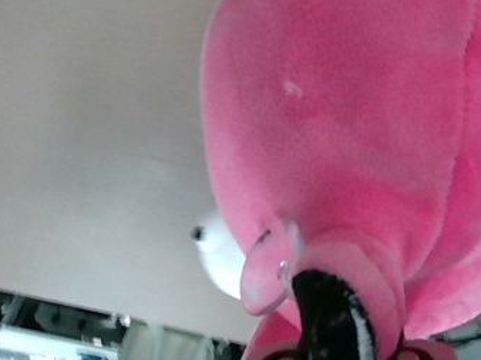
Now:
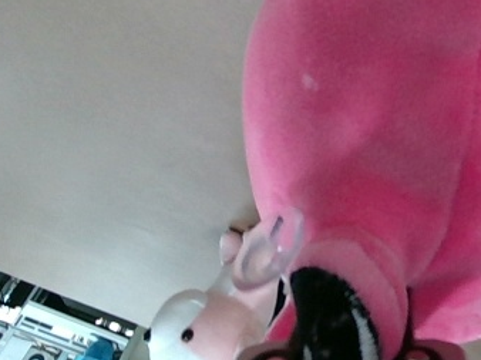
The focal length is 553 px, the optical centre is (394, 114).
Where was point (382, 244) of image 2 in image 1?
moved
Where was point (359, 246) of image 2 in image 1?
moved
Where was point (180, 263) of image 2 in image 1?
[192, 205]
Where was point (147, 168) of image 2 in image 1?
[167, 51]
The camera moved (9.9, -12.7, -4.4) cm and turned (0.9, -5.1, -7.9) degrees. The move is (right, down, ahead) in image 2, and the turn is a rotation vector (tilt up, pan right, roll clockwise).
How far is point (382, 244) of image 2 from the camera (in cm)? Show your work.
In image 1: it moved, so can't triangulate
Estimated depth ≈ 13.3 cm
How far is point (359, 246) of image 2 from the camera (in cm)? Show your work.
In image 1: it moved, so can't triangulate
Estimated depth ≈ 12.8 cm
